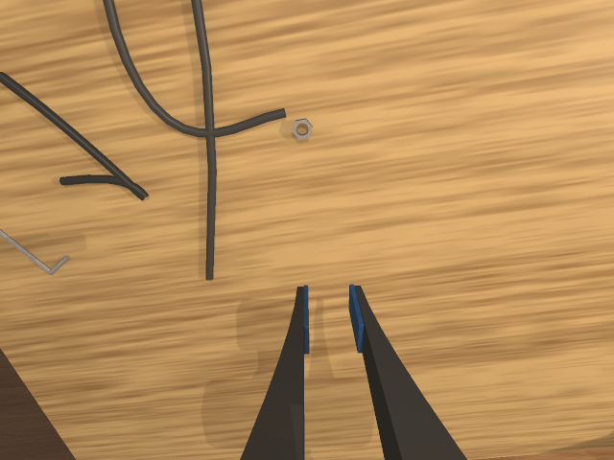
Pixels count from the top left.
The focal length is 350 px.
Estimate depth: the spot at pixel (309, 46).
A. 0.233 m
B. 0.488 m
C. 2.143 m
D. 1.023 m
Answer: A. 0.233 m
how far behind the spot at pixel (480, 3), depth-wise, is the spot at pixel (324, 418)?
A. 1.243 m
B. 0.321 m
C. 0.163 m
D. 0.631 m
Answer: C. 0.163 m
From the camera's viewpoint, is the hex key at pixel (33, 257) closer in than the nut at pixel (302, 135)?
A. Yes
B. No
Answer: B. No
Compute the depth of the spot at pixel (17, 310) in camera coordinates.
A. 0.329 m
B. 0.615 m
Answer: A. 0.329 m
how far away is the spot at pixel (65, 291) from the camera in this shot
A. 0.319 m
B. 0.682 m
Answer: A. 0.319 m
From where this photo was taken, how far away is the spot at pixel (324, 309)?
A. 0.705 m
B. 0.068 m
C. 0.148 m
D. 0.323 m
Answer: D. 0.323 m
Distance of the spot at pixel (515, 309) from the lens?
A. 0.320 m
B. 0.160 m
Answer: A. 0.320 m
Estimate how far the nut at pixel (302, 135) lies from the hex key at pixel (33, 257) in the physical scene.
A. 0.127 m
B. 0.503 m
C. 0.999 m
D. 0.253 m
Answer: D. 0.253 m
